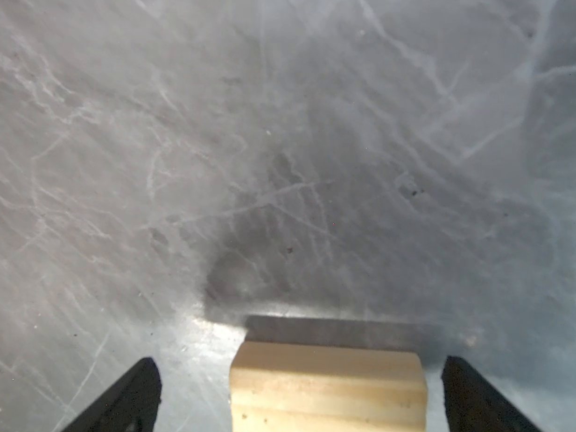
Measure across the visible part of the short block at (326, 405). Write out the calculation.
True size ≈ 5.7 cm
Edge pixels: (230, 399), (425, 413)
Size in pixels = sqrt((425 - 230)^2 + (413 - 399)^2) = 196 px
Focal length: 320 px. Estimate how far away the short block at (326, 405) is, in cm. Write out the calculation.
Depth = focal length * true size / size in pixels = 320 * 5.7 / 196 = 9.3 cm
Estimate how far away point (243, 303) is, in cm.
10.9
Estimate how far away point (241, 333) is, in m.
0.11
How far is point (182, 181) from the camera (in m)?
0.10
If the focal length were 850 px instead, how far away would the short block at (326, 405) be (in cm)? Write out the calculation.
Depth = focal length * true size / size in pixels = 850 * 5.7 / 196 = 24.7 cm
